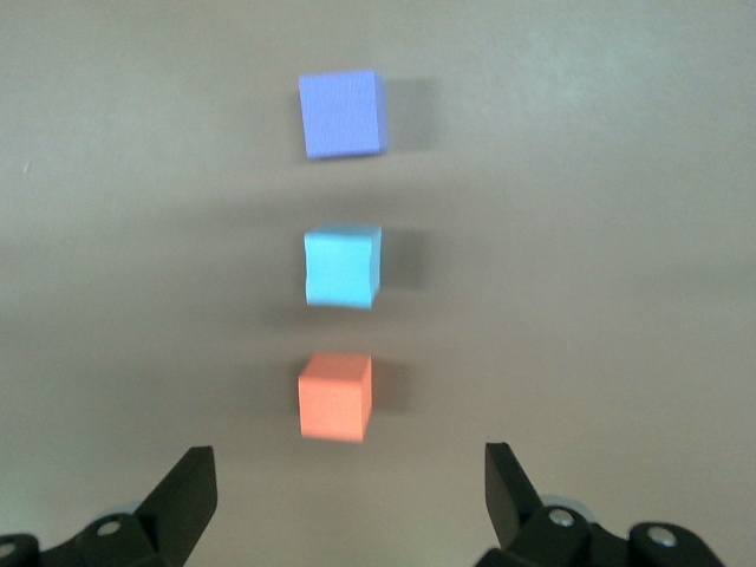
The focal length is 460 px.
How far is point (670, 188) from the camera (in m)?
0.392
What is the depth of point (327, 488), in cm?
55.0
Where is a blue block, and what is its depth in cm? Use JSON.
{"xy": [345, 121], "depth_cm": 35.6}
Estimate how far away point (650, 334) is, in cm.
43.5
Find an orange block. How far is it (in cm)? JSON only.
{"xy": [334, 380], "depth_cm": 44.1}
